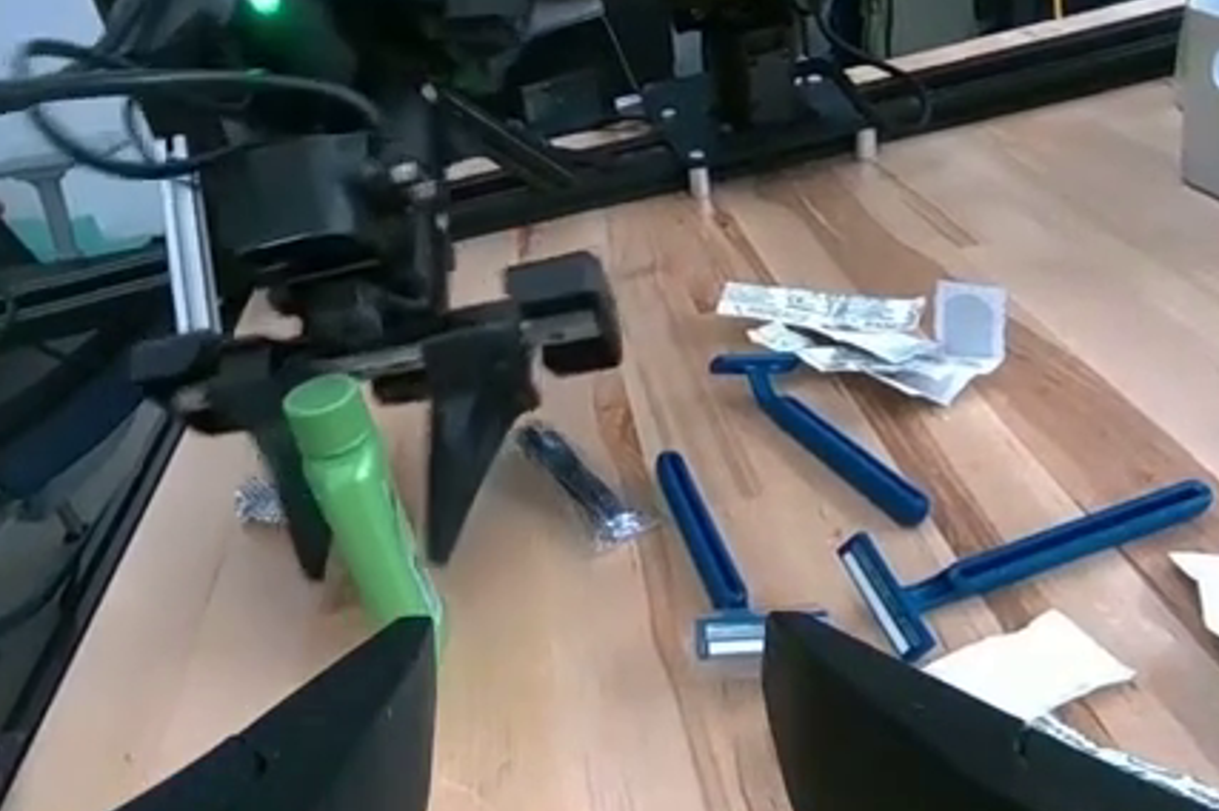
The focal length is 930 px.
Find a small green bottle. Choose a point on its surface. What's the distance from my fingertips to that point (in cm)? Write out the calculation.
Where the fingertips would meet: pixel (615, 645), depth ≈ 10.9 cm
Small green bottle: pixel (326, 412), depth ≈ 25.3 cm
Ahead = object depth - fingertip depth = 25.3 - 10.9 = 14.4 cm
Right of the fingertips ≈ -6.5 cm
Down from the fingertips ≈ -3.9 cm
Straight-line distance = √(ahead² + right² + down²) = √(14.4² + (-6.5)² + (-3.9)²) = 16.3 cm
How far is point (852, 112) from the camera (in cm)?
58.6
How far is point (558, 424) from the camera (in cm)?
41.0
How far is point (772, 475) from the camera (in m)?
0.346
